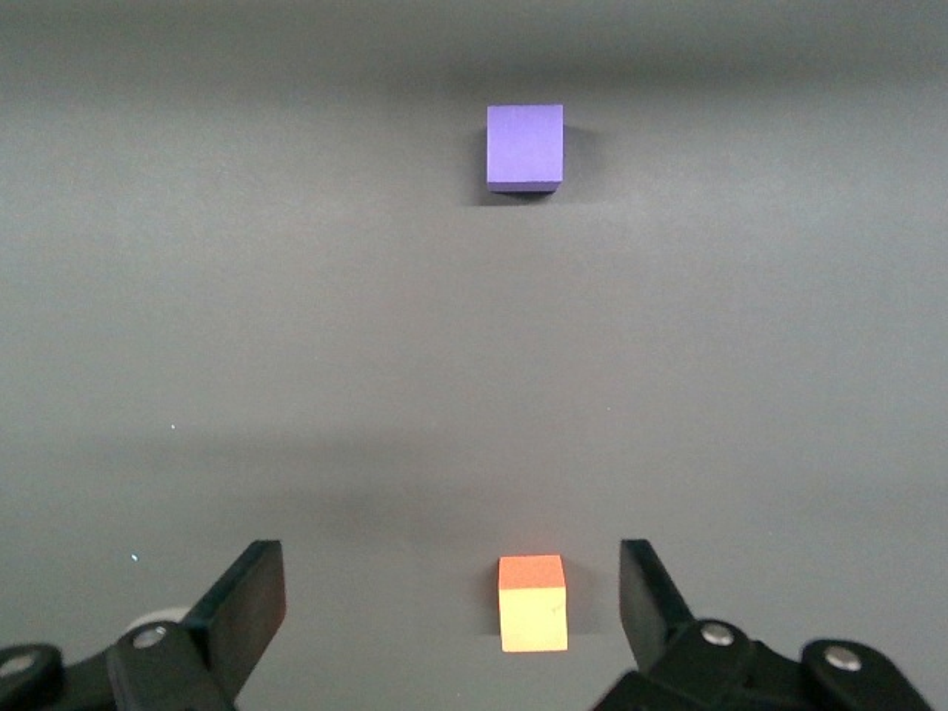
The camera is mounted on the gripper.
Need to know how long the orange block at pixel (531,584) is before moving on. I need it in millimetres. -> 84 millimetres.
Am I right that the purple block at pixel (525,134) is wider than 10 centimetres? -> No.
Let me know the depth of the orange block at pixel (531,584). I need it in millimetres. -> 518 millimetres.
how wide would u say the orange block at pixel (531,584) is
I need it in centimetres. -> 5.8 centimetres.
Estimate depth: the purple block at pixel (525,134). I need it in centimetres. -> 45.8 centimetres.
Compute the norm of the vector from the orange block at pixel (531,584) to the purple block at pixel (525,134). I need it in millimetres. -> 389 millimetres.
